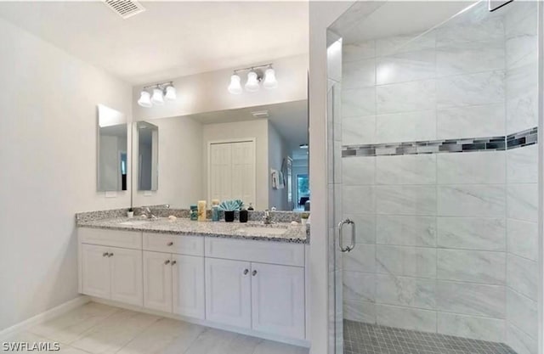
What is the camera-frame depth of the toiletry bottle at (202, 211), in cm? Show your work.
Edges: (201, 200), (201, 221)
Actual span across the view ≈ 21.4 cm
Span in pixels = 221 − 200 = 21 px
Focal length ≈ 240 px
Depth = focal length × actual span / span in pixels = 240 × 21.4 / 21 = 244.6 cm
